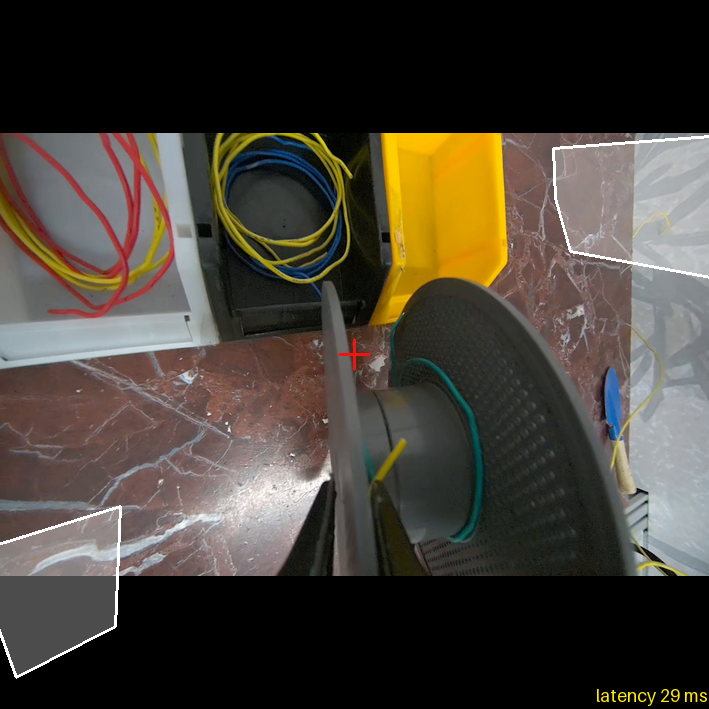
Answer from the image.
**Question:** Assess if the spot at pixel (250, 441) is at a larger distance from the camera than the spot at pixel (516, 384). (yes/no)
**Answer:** Yes

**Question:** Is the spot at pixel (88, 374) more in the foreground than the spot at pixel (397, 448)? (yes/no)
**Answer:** No

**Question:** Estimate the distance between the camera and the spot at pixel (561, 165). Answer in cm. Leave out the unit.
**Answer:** 37.6

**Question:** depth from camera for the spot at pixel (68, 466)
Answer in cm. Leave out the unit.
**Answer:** 17.4

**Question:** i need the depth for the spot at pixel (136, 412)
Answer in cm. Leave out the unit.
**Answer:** 18.8

